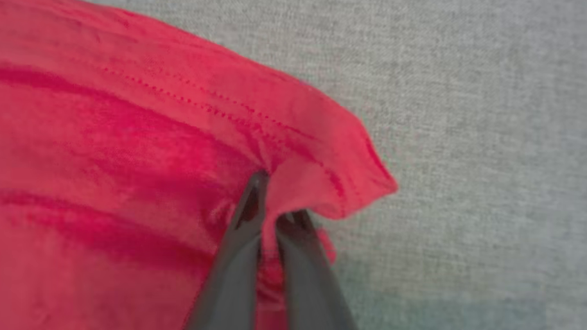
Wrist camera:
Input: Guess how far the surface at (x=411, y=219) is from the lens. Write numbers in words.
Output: Ten centimetres.
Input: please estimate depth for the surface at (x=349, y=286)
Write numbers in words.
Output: Ten centimetres.
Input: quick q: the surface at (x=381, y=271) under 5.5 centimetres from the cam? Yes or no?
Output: No.
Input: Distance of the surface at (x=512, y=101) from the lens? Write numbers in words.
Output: Ten centimetres.
